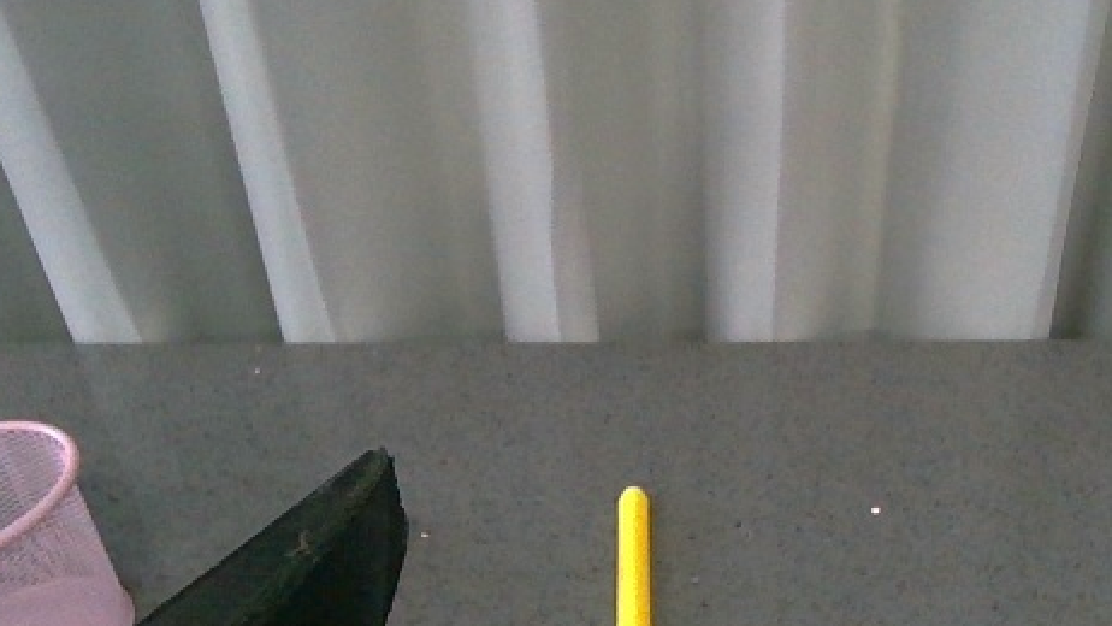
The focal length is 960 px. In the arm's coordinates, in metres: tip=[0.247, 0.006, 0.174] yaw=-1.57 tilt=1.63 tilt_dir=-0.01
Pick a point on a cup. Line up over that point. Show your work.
Cup: at (3, 564)
Where the gripper would land: below the image
Offset right in the image ≈ -0.275 m
Offset up in the image ≈ 0.189 m
Image right, in the arm's axes = (cos(yaw), sin(yaw)) = (cos(-1.57), sin(-1.57)) = (0.001, -1.000)
Image up, in the arm's axes = (-sin(yaw), cos(yaw)) = (1.000, 0.001)
Move = offset right × image right + offset up × image up = -0.275 × (0.001, -1.000) + 0.189 × (1.000, 0.001) = (0.189, 0.275) m
Goal = tip + move = (0.247, 0.006) + (0.189, 0.275) = (0.436, 0.281) m
Distance to move = √(0.189² + 0.275²) = 0.334 m
Lined up before the move (within 0.02 m)? 0.334 ≥ 0.02, so no
